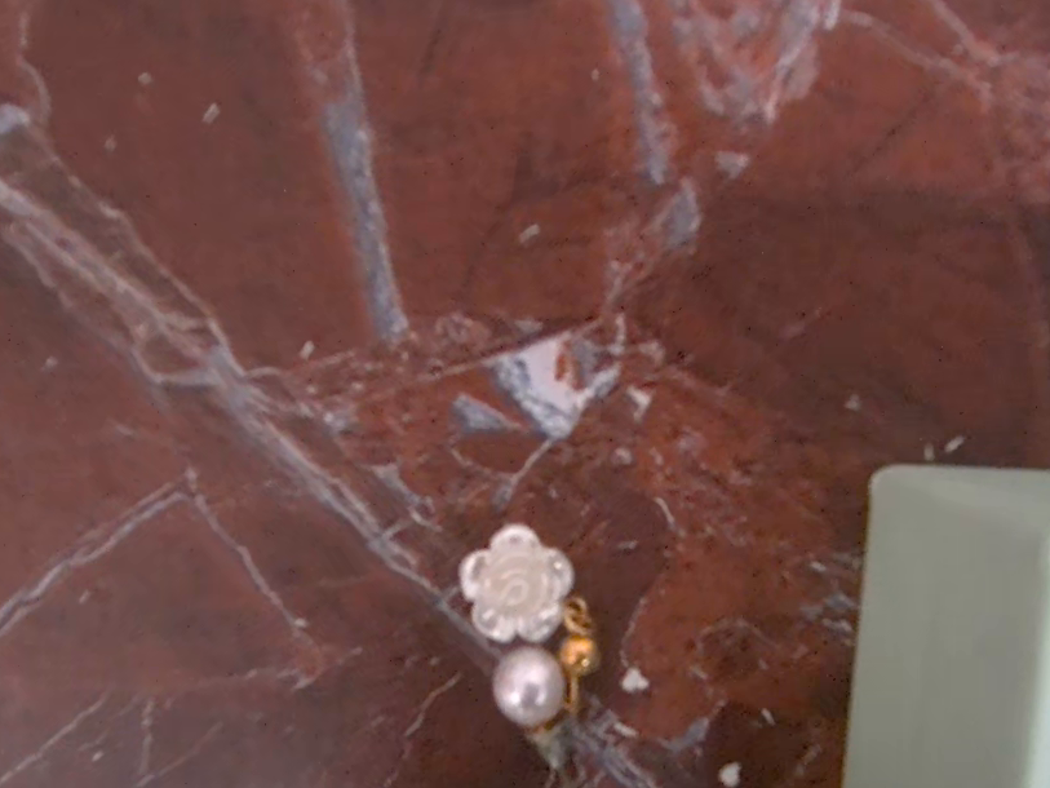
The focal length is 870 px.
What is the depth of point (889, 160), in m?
0.090
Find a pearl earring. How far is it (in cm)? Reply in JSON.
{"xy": [515, 578], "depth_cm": 9.3}
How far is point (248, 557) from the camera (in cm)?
9.6
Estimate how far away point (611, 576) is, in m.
0.097
